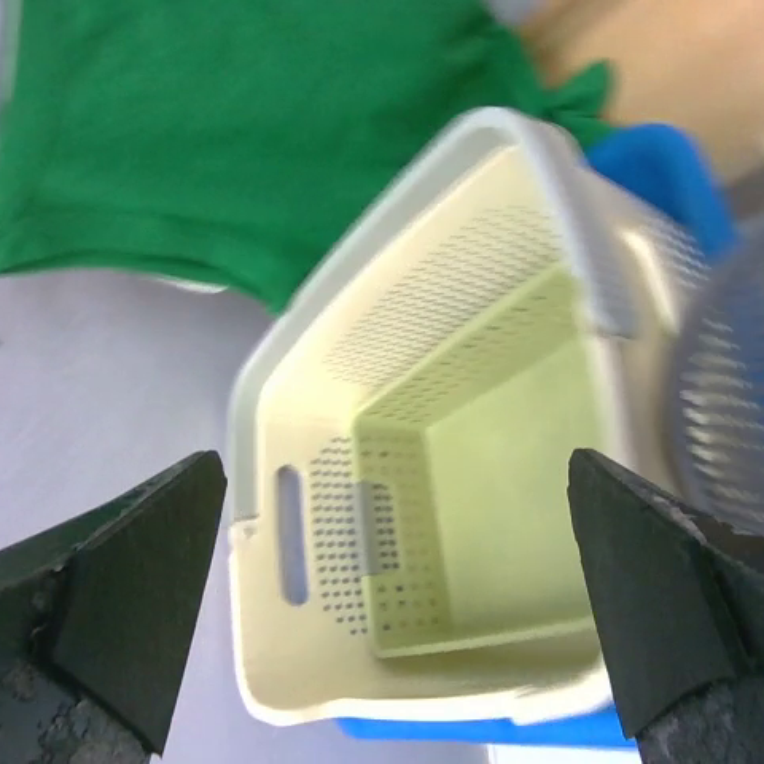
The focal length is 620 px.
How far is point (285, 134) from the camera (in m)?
0.403
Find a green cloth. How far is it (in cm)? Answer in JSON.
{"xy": [207, 142], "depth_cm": 37.5}
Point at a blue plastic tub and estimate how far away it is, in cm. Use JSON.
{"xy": [653, 159], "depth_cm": 32.8}
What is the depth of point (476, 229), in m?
0.364
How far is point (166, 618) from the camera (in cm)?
11.1
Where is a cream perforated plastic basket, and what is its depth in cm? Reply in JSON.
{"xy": [476, 338], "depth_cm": 46.3}
